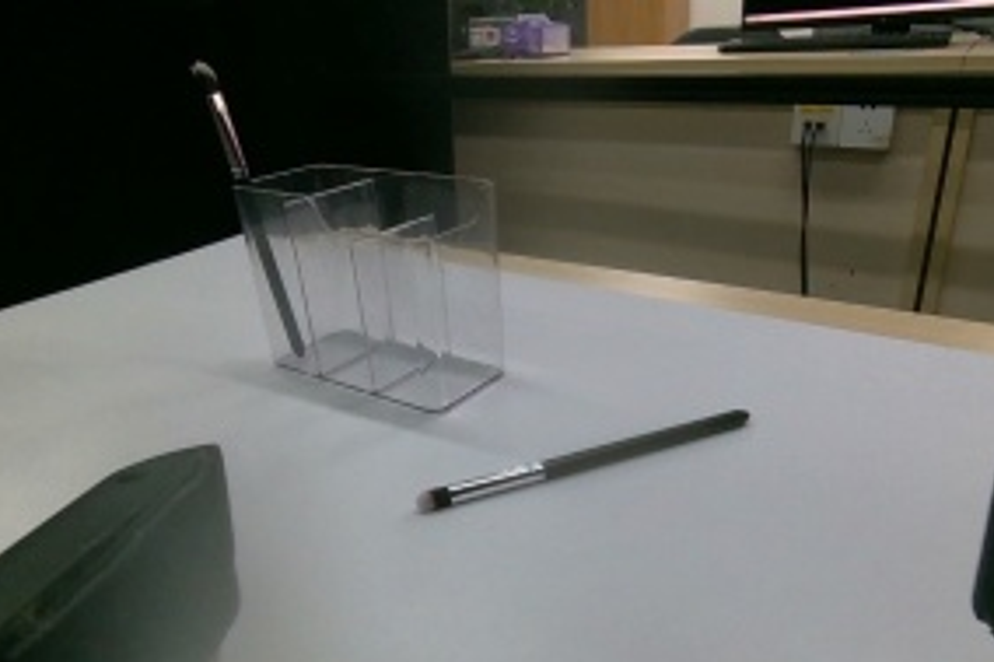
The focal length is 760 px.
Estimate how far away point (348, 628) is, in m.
0.243
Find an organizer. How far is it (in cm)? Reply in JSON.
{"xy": [372, 250], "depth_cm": 34.0}
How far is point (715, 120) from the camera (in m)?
1.470
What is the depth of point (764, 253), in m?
1.536
